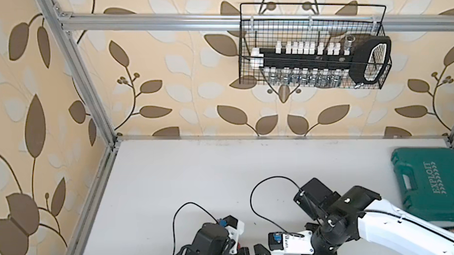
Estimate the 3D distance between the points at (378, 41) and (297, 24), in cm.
22.1
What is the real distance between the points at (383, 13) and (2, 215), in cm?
99.1
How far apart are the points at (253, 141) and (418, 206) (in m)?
0.554
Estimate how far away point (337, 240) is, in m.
0.685
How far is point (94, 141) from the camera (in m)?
1.189
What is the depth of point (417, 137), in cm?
123.5
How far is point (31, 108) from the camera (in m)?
0.863
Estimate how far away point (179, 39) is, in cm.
99.2
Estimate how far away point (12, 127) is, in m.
0.797
